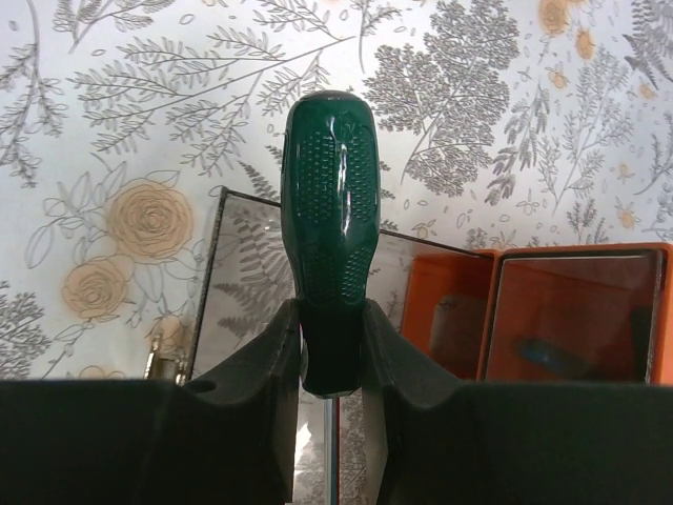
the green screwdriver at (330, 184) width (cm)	2.8
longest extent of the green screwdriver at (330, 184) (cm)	9.4
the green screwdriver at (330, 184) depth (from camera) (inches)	4.6
